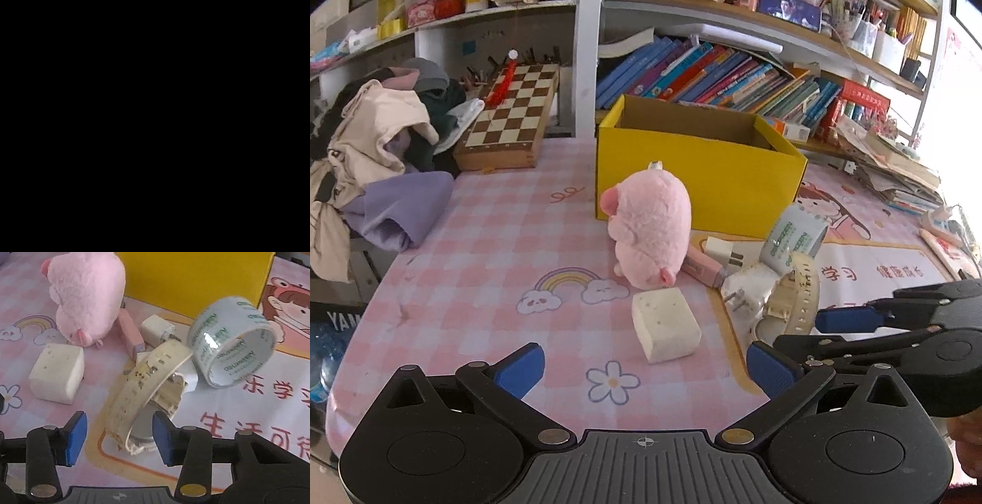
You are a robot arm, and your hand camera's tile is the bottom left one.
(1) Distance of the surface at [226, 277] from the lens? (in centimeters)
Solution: 26.1 centimeters, roughly.
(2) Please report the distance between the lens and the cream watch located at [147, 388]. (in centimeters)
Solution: Its depth is about 15.8 centimeters.
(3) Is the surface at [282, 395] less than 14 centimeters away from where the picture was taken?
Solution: no
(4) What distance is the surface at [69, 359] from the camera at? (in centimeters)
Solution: It's about 23.0 centimeters away.
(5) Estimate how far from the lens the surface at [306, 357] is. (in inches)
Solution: It's roughly 11.8 inches from the lens.
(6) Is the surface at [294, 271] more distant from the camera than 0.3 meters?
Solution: yes
